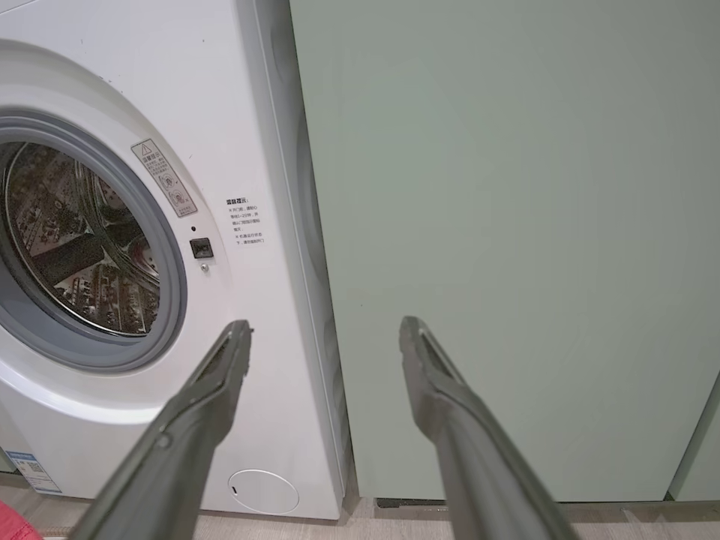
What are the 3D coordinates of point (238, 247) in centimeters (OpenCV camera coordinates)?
(-12.5, -2.2, 36.5)

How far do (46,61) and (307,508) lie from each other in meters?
0.659

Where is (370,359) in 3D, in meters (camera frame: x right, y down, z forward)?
(0.012, 0.105, 0.424)

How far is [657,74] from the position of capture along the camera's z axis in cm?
30.3

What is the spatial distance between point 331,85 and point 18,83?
0.320m

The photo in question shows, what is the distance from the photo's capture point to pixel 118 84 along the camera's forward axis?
11.98 inches

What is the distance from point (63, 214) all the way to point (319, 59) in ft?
2.011

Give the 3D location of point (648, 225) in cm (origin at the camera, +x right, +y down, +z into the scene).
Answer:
(26.4, -4.1, 35.2)

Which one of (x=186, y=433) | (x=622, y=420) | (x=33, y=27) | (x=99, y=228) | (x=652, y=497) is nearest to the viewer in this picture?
(x=186, y=433)

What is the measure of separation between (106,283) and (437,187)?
683 mm

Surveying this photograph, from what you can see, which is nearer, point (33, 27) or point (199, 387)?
point (199, 387)

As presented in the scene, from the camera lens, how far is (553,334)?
402mm

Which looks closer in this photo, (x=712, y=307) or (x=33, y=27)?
(x=33, y=27)

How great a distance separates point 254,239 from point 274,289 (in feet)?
0.194

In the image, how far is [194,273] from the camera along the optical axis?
1.319 feet

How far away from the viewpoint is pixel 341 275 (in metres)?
0.381

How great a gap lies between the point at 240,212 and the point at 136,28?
18.0cm

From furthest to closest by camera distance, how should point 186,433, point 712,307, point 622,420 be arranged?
point 622,420 → point 712,307 → point 186,433

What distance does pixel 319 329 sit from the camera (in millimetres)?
423

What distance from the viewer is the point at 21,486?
67.0 cm

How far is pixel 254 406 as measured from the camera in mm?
460

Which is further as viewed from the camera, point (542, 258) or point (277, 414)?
point (277, 414)

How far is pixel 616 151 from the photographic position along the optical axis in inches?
12.86
